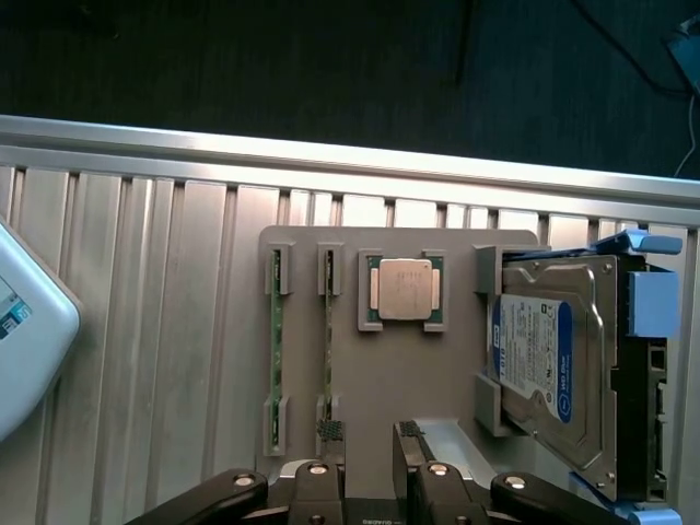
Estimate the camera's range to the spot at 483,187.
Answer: About 33.3 cm.
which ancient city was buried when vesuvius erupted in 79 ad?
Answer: pompeii
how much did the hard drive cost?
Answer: can't tell from the photo
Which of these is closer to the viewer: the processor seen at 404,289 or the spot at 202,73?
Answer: The processor seen at 404,289.
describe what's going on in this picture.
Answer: a gripper is reaching over a grey holder with computer parts in it, including two upright green circuit boards, a processor and a hard drive with blue plastic pieces around it. the holder sits on a ridged metal surface, with part of a rounded pale object at the left. the area beyond the metal edge is dark.
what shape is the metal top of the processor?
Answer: roughly square
